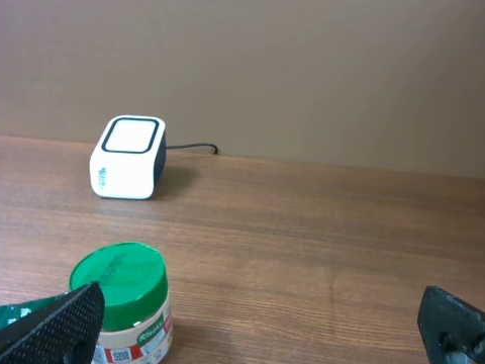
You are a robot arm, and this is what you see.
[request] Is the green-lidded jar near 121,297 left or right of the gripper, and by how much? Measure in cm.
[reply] 9.1 cm left
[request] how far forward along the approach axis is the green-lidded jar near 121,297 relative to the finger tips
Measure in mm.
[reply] approximately 88 mm
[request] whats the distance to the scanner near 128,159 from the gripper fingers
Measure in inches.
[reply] approximately 16.2 in
